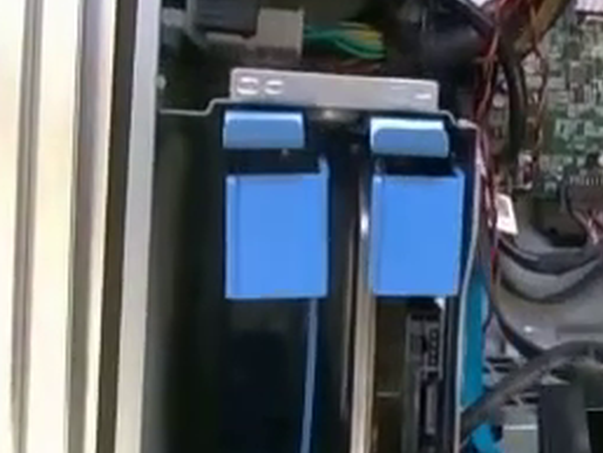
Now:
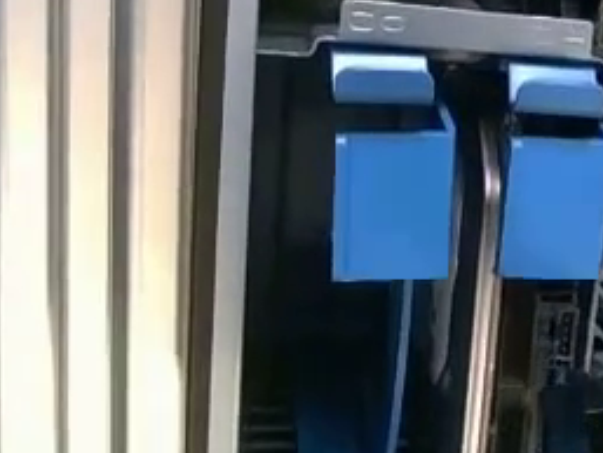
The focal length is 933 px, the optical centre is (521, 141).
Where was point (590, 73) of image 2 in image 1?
[438, 123]
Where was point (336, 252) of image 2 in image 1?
[229, 276]
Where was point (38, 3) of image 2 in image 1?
[11, 122]
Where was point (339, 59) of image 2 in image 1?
[229, 116]
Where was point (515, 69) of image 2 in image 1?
[375, 121]
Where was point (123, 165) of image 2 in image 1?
[83, 264]
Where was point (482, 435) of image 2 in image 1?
[366, 441]
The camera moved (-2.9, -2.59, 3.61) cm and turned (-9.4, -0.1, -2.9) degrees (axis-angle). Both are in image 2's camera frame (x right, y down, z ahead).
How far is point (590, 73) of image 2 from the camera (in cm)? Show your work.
Same point in image 1: (438, 123)
Lens distortion: small
With the camera's turn undone = (438, 123) rotated by (9.4, 0.1, 2.9) degrees = (443, -36)
Parallax in x = 443 − 590 = -147 px
Pixels from centre = 443 − 521 = -78 px
Depth = (focal length × move right − pixels from centre × move ahead) / parallax = (933 × (-2.9) − (-78) × 3.61) / (-147) = (-2705.7 − (-281.58)) / (-147) = -2424.12 / (-147) = 16.5 cm
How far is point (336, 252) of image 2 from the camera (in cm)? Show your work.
Same point in image 1: (229, 276)
Lens distortion: small
With the camera's turn undone = (229, 276) rotated by (9.4, 0.1, 2.9) degrees = (231, 107)
Parallax in y = 107 − 252 = -145 px
Pixels from centre = 107 − 141 = -34 px
Depth = (focal length × move down − pixels from centre × move ahead) / parallax = (933 × (-2.59) − (-34) × 3.61) / (-145) = (-2416.47 − (-122.74)) / (-145) = -2293.73 / (-145) = 15.8 cm
